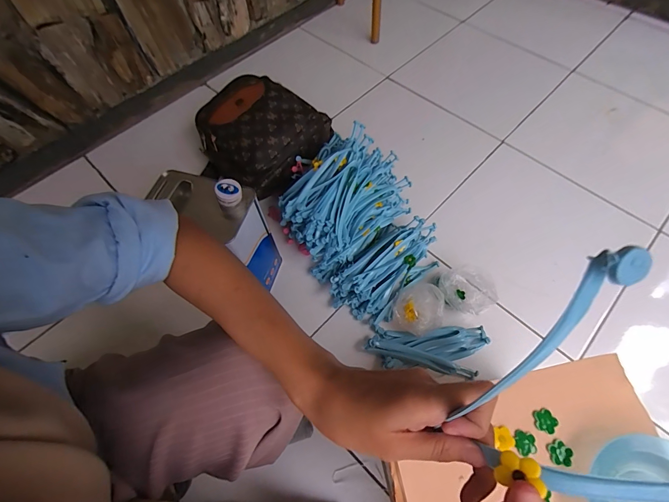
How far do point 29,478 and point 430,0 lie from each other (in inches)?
54.44

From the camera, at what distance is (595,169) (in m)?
1.04

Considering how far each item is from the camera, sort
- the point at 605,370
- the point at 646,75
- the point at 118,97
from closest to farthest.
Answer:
the point at 605,370
the point at 118,97
the point at 646,75

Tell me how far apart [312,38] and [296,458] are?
1125mm

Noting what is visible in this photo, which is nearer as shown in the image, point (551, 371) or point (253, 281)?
point (253, 281)

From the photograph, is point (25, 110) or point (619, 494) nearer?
point (619, 494)

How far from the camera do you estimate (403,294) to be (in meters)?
0.65

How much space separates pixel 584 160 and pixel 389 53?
0.73 meters

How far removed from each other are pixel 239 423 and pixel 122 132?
2.922 ft

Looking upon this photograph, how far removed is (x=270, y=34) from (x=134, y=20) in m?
0.40

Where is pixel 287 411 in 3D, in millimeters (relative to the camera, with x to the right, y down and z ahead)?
(-38, 131, 264)

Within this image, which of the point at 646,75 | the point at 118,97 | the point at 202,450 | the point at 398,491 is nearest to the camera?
the point at 202,450

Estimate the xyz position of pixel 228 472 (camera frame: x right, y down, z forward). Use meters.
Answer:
(-0.097, 0.202, 0.295)

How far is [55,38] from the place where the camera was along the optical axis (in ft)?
2.19

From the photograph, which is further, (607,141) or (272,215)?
(607,141)

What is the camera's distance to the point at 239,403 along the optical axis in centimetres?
25.5

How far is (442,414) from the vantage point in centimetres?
18.6

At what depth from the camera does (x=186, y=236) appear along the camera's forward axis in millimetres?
286

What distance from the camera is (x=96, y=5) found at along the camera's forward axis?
2.211ft

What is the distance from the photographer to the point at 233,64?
960mm

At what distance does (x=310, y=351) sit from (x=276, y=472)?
41.8cm

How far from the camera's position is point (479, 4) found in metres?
1.08

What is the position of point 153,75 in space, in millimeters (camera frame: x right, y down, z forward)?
(-470, -456, 844)
